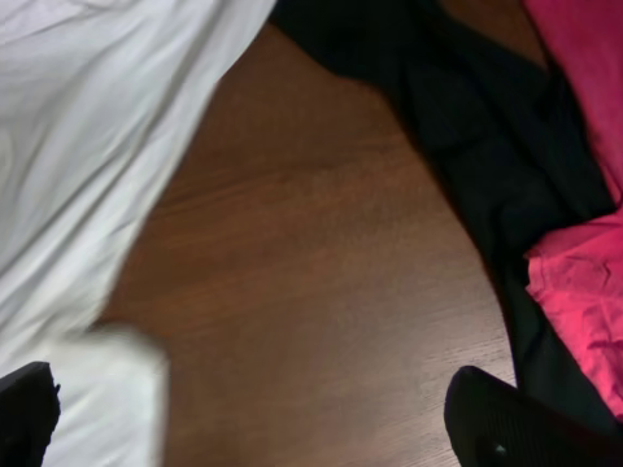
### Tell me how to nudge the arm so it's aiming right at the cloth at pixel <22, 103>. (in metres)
0.207 to the left; 0.021 up

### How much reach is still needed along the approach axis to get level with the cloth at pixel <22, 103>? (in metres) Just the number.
0.317

